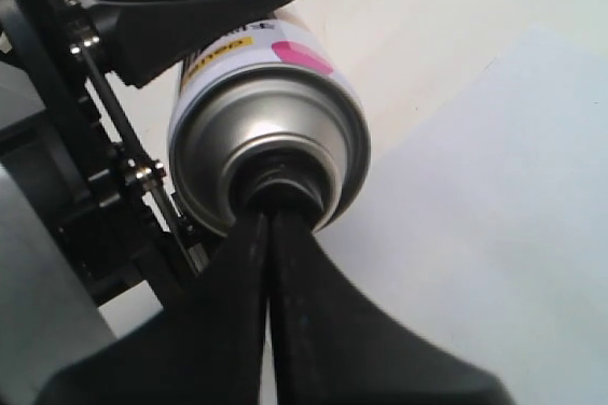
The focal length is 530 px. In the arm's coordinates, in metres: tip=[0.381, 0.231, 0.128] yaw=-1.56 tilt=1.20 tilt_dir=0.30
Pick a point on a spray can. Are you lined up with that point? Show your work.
Spray can: pixel (266, 112)
Going straight down, the gripper lands: below the picture
Error right in the picture ≈ 0.006 m
Error up in the picture ≈ 0.041 m
Picture right, in the arm's axes = (cos(yaw), sin(yaw)) = (cos(-1.56), sin(-1.56)) = (0.011, -1.000)
Picture up, in the arm's axes = (-sin(yaw), cos(yaw)) = (1.000, 0.011)
Move = error right × picture right + error up × picture up = 0.006 × (0.011, -1.000) + 0.041 × (1.000, 0.011) = (0.041, -0.006) m
New position = tip + move = (0.381, 0.231) + (0.041, -0.006) = (0.422, 0.225) m
Distance to move = √(0.041² + (-0.006)²) = 0.041 m
Lined up (within 0.02 m)? 0.041 ≥ 0.02, so no
